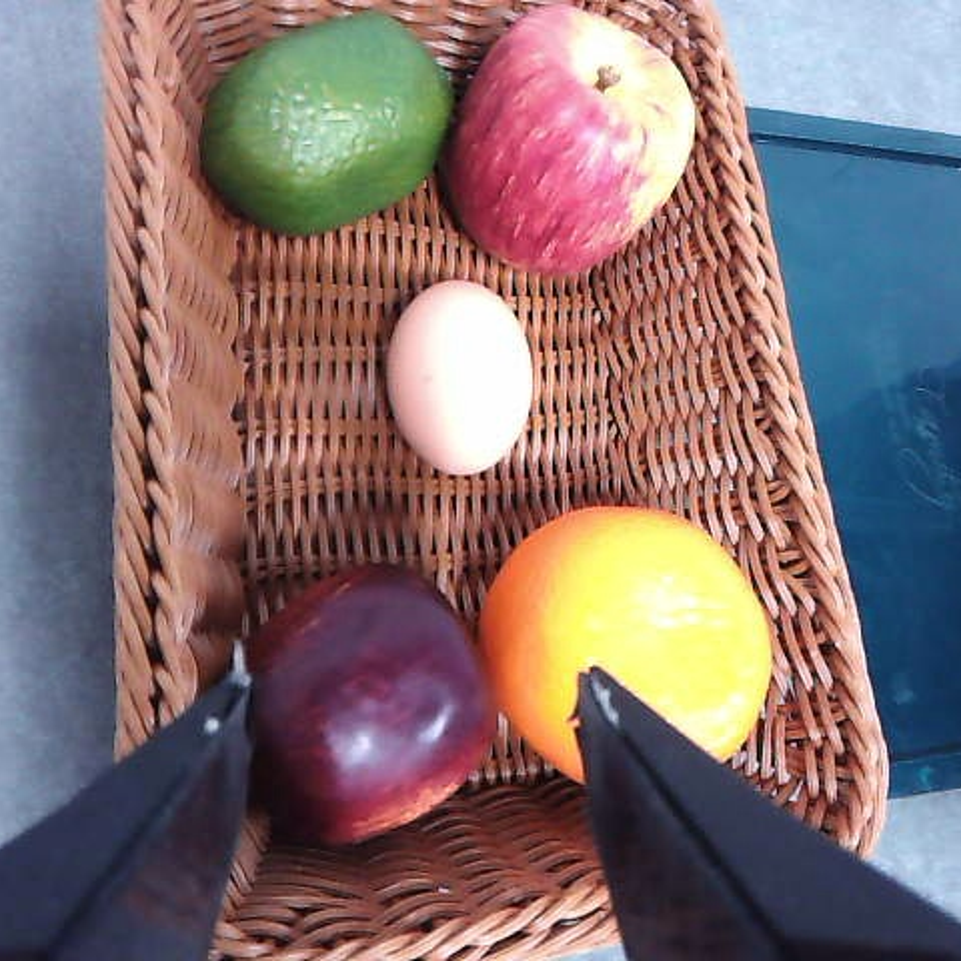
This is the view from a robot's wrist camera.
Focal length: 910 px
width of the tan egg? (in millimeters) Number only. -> 42
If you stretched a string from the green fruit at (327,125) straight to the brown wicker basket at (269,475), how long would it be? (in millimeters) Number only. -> 101
